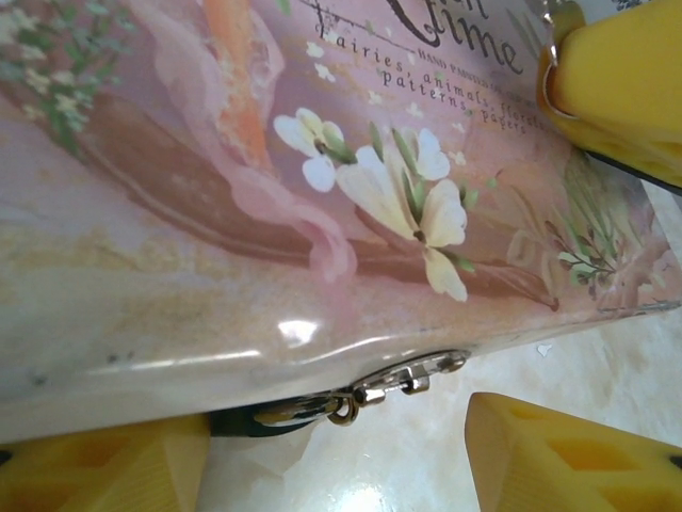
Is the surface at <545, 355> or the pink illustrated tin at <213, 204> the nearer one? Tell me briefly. It's the pink illustrated tin at <213, 204>.
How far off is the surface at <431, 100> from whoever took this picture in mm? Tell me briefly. Maybe 82 mm.
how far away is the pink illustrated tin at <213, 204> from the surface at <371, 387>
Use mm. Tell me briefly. It's about 39 mm.
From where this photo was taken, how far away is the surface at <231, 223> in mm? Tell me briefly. Estimated at 46 mm.
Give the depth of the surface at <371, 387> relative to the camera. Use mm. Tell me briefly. Approximately 67 mm.
